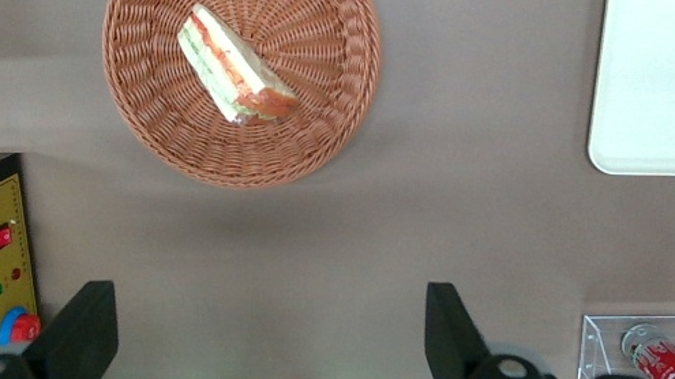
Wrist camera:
**Give me the depth of the sandwich located at [235, 67].**
0.506 m.

**Horizontal and vertical move so the jaws point at the sandwich located at [235, 67]?**
0.062 m to the left, 0.046 m up.

